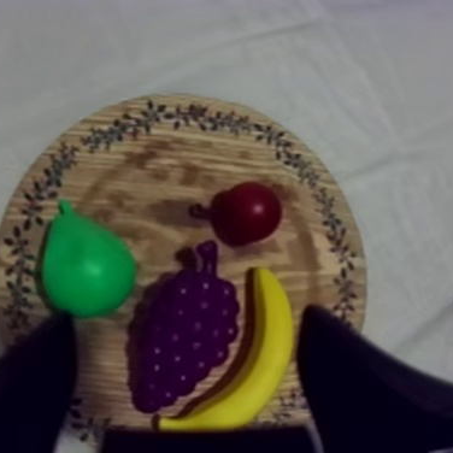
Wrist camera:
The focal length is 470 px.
Q1. Which direction, right or left, in the image should the grapes seen at [186, 339] be carried to place it onto the pear?
A1. Left

Q2. Ranking the objects by how close they appear to the image's bottom edge, closest first, does the grapes seen at [186, 339] rank above the pear?
A2. Yes

Q3. A tray lid slides in from the camera's right side. Which is hidden first: the grapes seen at [186, 339] or the pear?
A3. The grapes

Q4. For a loop over y counting up from 0 in top-left-origin pixel coordinates, which is reached first, the pear or the grapes seen at [186, 339]?
A4. The pear

